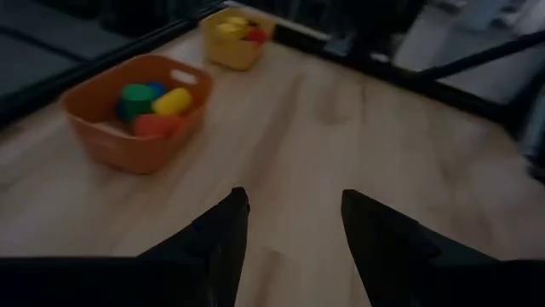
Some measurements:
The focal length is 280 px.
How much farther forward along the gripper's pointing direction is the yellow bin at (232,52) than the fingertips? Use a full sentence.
The forward distance from the fingertips along the gripper's pointing direction to the yellow bin is 41.3 cm.

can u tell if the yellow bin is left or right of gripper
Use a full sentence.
The lateral correction needed for the yellow bin is to the left.

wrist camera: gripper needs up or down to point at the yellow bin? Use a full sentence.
In the wrist camera image, pointing straight at the yellow bin requires the gripper to move up.

